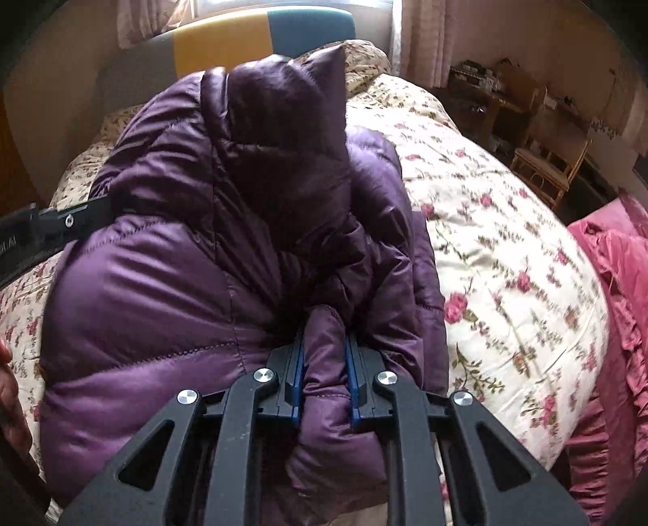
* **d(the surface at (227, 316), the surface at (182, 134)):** 10.2 cm
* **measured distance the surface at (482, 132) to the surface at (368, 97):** 79.1 cm
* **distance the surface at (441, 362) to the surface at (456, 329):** 6.0 cm
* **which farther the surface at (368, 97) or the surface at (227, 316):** the surface at (368, 97)
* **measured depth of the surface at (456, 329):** 15.2 cm
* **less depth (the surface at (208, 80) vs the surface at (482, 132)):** the surface at (208, 80)
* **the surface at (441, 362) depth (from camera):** 10.4 cm
